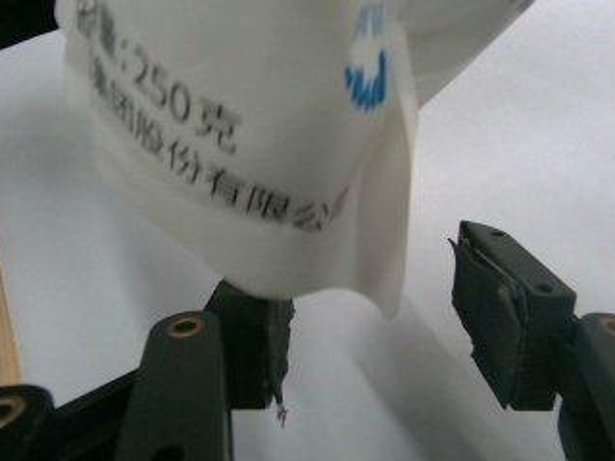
In this image, which is closer: point (x=160, y=337) or point (x=396, y=408)? Answer in a sentence.
Answer:
Of the two, point (x=160, y=337) and point (x=396, y=408), the one nearest the camera is point (x=160, y=337).
Of point (x=567, y=154) and point (x=441, y=108), which has the smaller depth? Answer in a sentence.
Answer:
Between point (x=567, y=154) and point (x=441, y=108), the one more in the foreground is point (x=567, y=154).
Tell me how far into the scene point (x=425, y=340) sits, measured from the camera. Answer in a sentence.
Answer:
Point (x=425, y=340) appears at a camera distance of 125 mm.
Need depth of point (x=421, y=143) from the camera. Answer in a sentence.
Answer:
The camera sees point (x=421, y=143) at a depth of 181 mm.
